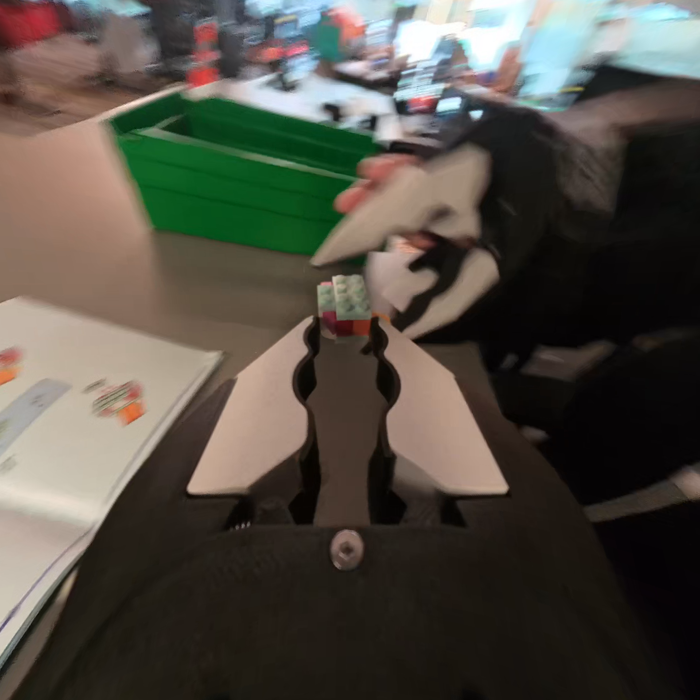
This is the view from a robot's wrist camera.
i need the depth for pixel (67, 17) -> 418.5 centimetres, roughly.
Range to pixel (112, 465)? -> That's 16.8 centimetres.
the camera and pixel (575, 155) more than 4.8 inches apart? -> Yes
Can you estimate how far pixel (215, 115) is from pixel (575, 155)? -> 45.9 centimetres
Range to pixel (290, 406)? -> Roughly 8.4 centimetres.
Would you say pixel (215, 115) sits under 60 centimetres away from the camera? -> Yes
